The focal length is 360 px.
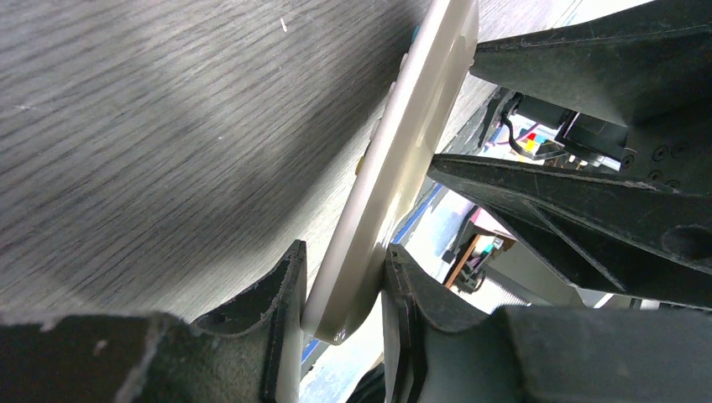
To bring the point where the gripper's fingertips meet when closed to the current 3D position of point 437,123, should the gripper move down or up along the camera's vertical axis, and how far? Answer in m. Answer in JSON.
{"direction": "up", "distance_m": 0.046}

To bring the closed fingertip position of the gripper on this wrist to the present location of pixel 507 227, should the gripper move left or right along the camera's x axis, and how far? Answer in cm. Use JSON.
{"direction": "right", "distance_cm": 6.5}

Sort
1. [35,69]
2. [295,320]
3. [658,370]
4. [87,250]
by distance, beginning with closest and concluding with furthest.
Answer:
[658,370]
[35,69]
[87,250]
[295,320]

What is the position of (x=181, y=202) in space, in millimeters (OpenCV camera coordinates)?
(-46, 0, 95)

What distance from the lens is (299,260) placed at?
11.8 cm

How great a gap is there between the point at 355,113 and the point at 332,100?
0.02 metres

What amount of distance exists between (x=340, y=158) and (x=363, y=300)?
0.07 meters

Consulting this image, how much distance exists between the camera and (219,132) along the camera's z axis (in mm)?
93

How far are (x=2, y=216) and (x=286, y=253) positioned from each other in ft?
0.25

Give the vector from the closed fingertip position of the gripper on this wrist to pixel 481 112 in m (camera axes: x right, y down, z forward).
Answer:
(0.132, -0.110, 0.221)

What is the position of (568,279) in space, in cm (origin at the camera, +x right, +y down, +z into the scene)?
(8.4, 3.1, 14.3)

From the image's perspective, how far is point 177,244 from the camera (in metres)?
0.10

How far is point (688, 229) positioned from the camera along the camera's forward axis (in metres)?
0.09

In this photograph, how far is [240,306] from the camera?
0.08 metres

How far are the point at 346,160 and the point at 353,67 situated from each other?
0.150 ft

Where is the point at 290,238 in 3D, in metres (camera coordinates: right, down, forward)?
(-0.029, 0.016, 0.158)

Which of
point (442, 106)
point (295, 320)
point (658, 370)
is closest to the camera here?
point (658, 370)

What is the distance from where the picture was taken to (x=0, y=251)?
0.213ft

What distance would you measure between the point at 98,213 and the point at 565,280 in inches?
6.20

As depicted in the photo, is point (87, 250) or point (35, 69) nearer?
point (35, 69)

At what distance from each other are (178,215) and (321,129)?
2.32 inches

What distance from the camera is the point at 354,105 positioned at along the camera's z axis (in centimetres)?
14.6

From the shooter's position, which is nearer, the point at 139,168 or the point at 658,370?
the point at 658,370

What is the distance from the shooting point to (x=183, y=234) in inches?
3.99

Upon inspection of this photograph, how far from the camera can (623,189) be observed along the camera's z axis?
0.326 ft

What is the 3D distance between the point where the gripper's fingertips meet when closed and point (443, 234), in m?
0.51

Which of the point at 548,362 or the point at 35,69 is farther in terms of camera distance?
the point at 35,69
